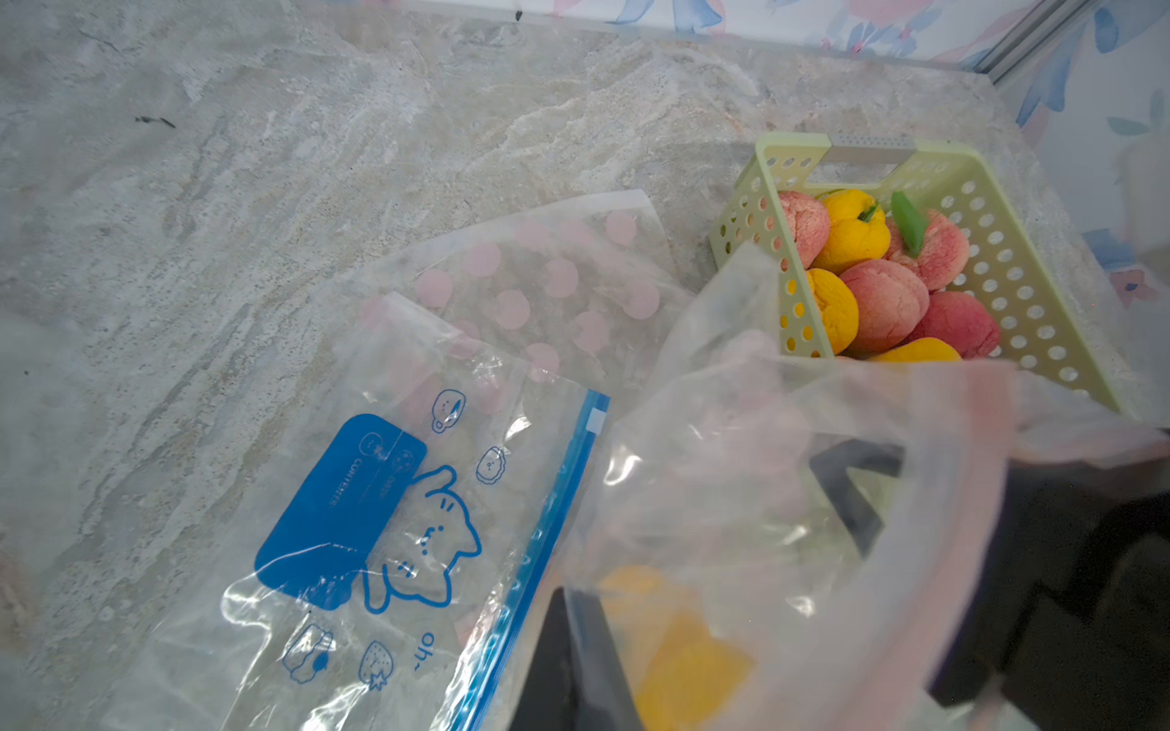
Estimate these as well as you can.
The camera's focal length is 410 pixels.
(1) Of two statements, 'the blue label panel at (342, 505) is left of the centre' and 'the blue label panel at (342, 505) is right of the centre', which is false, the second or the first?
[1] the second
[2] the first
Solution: 1
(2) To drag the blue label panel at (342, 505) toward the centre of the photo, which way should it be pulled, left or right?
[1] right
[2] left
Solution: 1
